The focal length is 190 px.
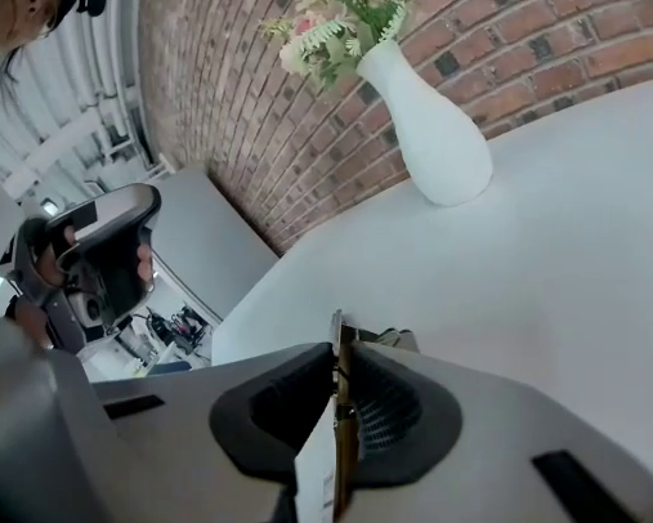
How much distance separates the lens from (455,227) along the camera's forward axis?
0.186 m

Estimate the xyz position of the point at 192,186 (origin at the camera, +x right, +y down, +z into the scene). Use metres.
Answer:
(-0.799, -0.428, 0.987)

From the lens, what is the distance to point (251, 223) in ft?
4.330

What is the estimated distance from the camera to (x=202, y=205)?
3.339 feet

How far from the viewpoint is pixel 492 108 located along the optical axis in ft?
0.772

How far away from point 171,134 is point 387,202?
1.705 metres

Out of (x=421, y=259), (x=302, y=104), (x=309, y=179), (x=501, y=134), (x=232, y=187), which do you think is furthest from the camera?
(x=232, y=187)

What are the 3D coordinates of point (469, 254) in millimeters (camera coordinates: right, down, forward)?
(125, -4, 147)

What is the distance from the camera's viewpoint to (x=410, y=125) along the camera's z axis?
17.9cm

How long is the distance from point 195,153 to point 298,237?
0.951 metres

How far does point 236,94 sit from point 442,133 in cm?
77.8

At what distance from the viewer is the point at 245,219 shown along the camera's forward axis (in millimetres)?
1343

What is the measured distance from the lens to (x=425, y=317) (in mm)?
140

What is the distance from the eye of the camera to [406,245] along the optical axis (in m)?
0.234

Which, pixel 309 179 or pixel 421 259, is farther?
pixel 309 179

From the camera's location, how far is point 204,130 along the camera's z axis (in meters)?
0.837

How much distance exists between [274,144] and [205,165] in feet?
2.654

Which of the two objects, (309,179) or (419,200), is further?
(309,179)

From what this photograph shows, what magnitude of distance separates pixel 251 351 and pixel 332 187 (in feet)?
1.805

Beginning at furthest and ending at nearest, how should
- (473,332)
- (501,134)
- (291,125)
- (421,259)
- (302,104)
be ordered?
(291,125), (302,104), (501,134), (421,259), (473,332)

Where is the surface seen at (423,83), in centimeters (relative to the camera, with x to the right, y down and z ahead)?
(10.4, -19.5, 14.9)

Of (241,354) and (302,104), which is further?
(302,104)

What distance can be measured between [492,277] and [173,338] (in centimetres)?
414.4
